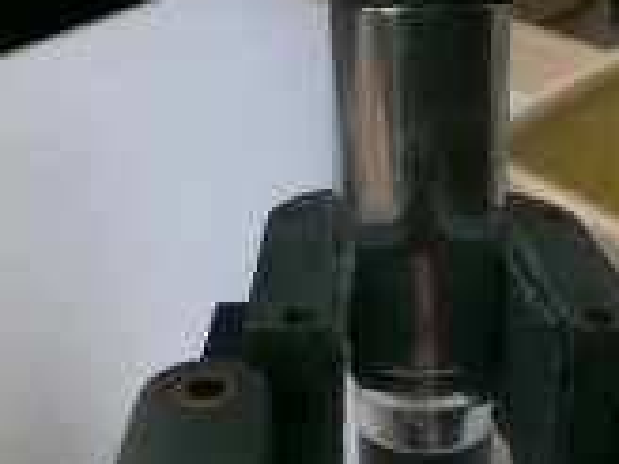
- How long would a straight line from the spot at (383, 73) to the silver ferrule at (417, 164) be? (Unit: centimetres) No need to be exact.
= 1
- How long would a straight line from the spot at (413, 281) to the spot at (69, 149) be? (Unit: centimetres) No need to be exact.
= 40
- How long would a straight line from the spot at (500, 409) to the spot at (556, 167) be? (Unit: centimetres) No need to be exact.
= 15
